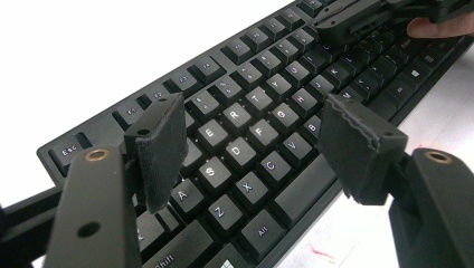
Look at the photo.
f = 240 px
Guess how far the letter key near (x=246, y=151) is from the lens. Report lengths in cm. 13.8 cm.
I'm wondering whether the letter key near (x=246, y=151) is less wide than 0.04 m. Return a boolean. True
